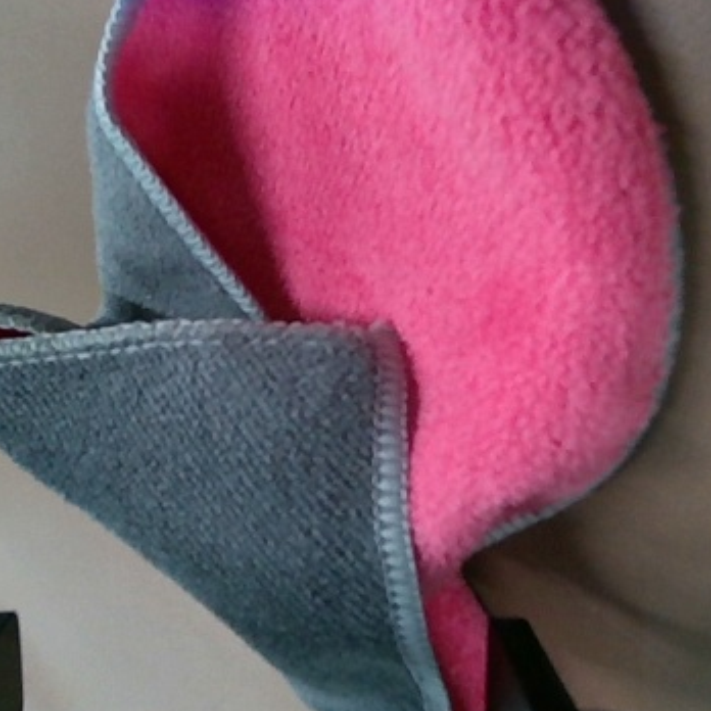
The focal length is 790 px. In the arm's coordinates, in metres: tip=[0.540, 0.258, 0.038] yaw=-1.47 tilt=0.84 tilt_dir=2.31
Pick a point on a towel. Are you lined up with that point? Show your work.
Towel: pixel (383, 332)
Where the gripper would land if lowered vertically: (261, 632)
Gap right in the image ≈ 0.010 m
Gap up in the image ≈ 0.064 m
Image right, in the arm's axes = (cos(yaw), sin(yaw)) = (cos(-1.47), sin(-1.47)) = (0.101, -0.995)
Image up, in the arm's axes = (-sin(yaw), cos(yaw)) = (0.995, 0.101)
Move = gap right * image right + gap up * image up = 0.010 * (0.101, -0.995) + 0.064 * (0.995, 0.101) = (0.065, -0.003) m
New position = tip + move = (0.540, 0.258) + (0.065, -0.003) = (0.605, 0.255) m
Length of the move = sqrt(0.065^2 + (-0.003)^2) = 0.065 m
Lined up (within 0.02 m)? 0.065 >= 0.02, so no
